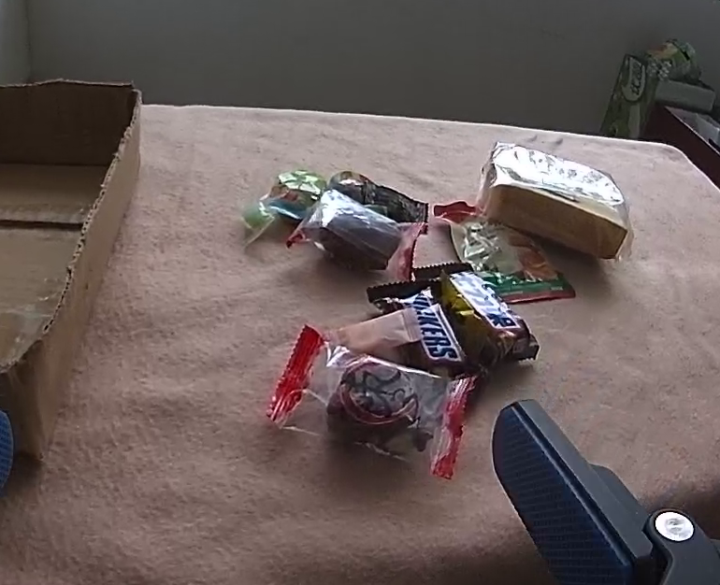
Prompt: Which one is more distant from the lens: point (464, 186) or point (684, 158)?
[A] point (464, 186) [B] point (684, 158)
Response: B

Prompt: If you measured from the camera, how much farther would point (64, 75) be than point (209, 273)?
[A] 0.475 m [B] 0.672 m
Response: A

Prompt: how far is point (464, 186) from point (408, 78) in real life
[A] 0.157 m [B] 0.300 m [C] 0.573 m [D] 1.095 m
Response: C

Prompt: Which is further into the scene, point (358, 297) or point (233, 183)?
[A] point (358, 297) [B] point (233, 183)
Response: B

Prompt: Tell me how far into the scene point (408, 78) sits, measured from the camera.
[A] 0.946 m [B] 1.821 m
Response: A

